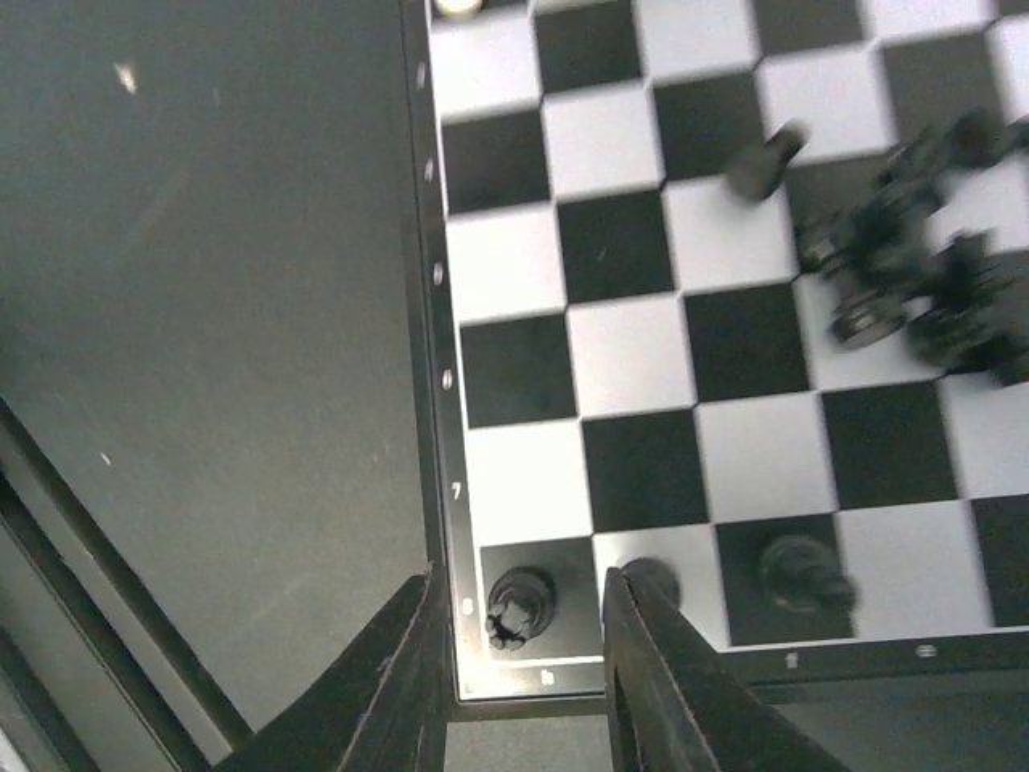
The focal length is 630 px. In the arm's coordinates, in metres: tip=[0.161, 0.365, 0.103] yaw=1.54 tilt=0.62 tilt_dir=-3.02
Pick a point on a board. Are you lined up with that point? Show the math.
Board: pixel (648, 393)
Where the gripper would land if it went straight down: (555, 555)
Gap right in the picture ≈ 0.026 m
Gap up in the picture ≈ 0.043 m
Picture right, in the arm's axes = (cos(yaw), sin(yaw)) = (cos(1.54), sin(1.54)) = (0.031, 1.000)
Picture up, in the arm's axes = (-sin(yaw), cos(yaw)) = (-1.000, 0.031)
Move = gap right · picture right + gap up · picture up = 0.026 · (0.031, 1.000) + 0.043 · (-1.000, 0.031) = (-0.042, 0.027) m
New position = tip + move = (0.161, 0.365) + (-0.042, 0.027) = (0.119, 0.392) m
Length of the move = √((-0.042)² + 0.027²) = 0.050 m
Lined up (within 0.02 m)? 0.050 ≥ 0.02, so no
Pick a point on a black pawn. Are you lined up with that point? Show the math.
Black pawn: pixel (756, 169)
Where the gripper would land if it went straight down: (555, 555)
Gap right in the picture ≈ 0.056 m
Gap up in the picture ≈ 0.102 m
Picture right, in the arm's axes = (cos(yaw), sin(yaw)) = (cos(1.54), sin(1.54)) = (0.031, 1.000)
Picture up, in the arm's axes = (-sin(yaw), cos(yaw)) = (-1.000, 0.031)
Move = gap right · picture right + gap up · picture up = 0.056 · (0.031, 1.000) + 0.102 · (-1.000, 0.031) = (-0.100, 0.059) m
New position = tip + move = (0.161, 0.365) + (-0.100, 0.059) = (0.061, 0.424) m
Length of the move = √((-0.100)² + 0.059²) = 0.116 m
Lined up (within 0.02 m)? 0.116 ≥ 0.02, so no
